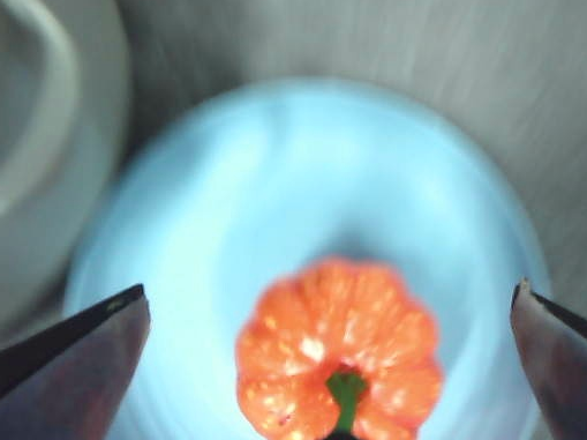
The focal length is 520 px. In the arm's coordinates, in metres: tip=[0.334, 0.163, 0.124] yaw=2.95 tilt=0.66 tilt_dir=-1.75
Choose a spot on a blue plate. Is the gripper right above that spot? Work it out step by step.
Blue plate: pixel (301, 188)
Where the gripper would land: (331, 314)
Gap right in the image: about -0.016 m
Gap up in the image: about 0.064 m
Image right, in the arm's axes = (cos(yaw), sin(yaw)) = (cos(2.95), sin(2.95)) = (-0.982, 0.190)
Image up, in the arm's axes = (-sin(yaw), cos(yaw)) = (-0.190, -0.982)
Move = gap right * image right + gap up * image up = -0.016 * (-0.982, 0.190) + 0.064 * (-0.190, -0.982) = (0.004, -0.066) m
Goal = tip + move = (0.334, 0.163) + (0.004, -0.066) = (0.338, 0.097) m
Length of the move = sqrt(0.004^2 + (-0.066)^2) = 0.066 m
Lined up (within 0.02 m)? 0.066 >= 0.02, so no
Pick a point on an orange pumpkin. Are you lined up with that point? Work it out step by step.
Orange pumpkin: pixel (337, 374)
Where the gripper would land: (331, 314)
Gap right in the image: about 0.002 m
Gap up in the image: about -0.020 m
Image right, in the arm's axes = (cos(yaw), sin(yaw)) = (cos(2.95), sin(2.95)) = (-0.982, 0.190)
Image up, in the arm's axes = (-sin(yaw), cos(yaw)) = (-0.190, -0.982)
Move = gap right * image right + gap up * image up = 0.002 * (-0.982, 0.190) + (-0.020) * (-0.190, -0.982) = (0.002, 0.020) m
Goal = tip + move = (0.334, 0.163) + (0.002, 0.020) = (0.336, 0.183) m
Length of the move = sqrt(0.002^2 + 0.020^2) = 0.02010 m
Lined up (within 0.02 m)? 0.02010 >= 0.02, so no
